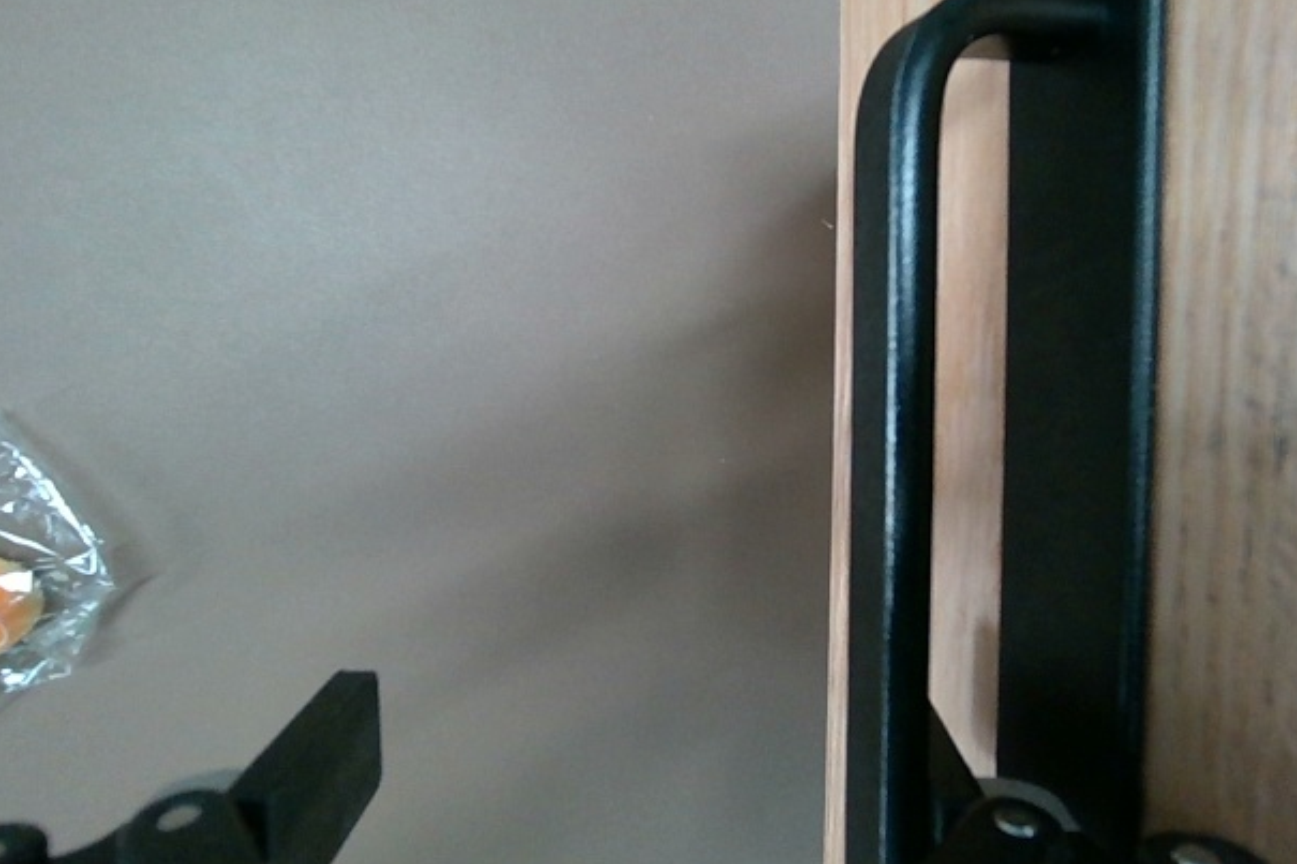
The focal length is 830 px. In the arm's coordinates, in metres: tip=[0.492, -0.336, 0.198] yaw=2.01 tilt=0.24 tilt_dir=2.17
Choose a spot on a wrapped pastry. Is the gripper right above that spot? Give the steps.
Wrapped pastry: at (11, 594)
Going straight down, the gripper lands at: (540, 452)
Gap right in the image ≈ -0.187 m
Gap up in the image ≈ -0.037 m
Image right, in the arm's axes = (cos(yaw), sin(yaw)) = (cos(2.01), sin(2.01)) = (-0.425, 0.905)
Image up, in the arm's axes = (-sin(yaw), cos(yaw)) = (-0.905, -0.425)
Move = gap right · image right + gap up · image up = -0.187 · (-0.425, 0.905) + (-0.037) · (-0.905, -0.425) = (0.113, -0.154) m
Target = tip + move = (0.492, -0.336) + (0.113, -0.154) = (0.605, -0.490) m
Distance to move = √(0.113² + (-0.154)²) = 0.191 m
Lined up (within 0.02 m)? 0.191 ≥ 0.02, so no
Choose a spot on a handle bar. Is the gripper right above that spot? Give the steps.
Handle bar: at (897, 391)
Going straight down, the gripper lands at: (540, 452)
Gap right in the image ≈ 0.024 m
Gap up in the image ≈ 0.058 m
Image right, in the arm's axes = (cos(yaw), sin(yaw)) = (cos(2.01), sin(2.01)) = (-0.425, 0.905)
Image up, in the arm's axes = (-sin(yaw), cos(yaw)) = (-0.905, -0.425)
Move = gap right · image right + gap up · image up = 0.024 · (-0.425, 0.905) + 0.058 · (-0.905, -0.425) = (-0.063, -0.003) m
Target = tip + move = (0.492, -0.336) + (-0.063, -0.003) = (0.429, -0.339) m
Distance to move = √((-0.063)² + (-0.003)²) = 0.063 m
Lined up (within 0.02 m)? 0.063 ≥ 0.02, so no
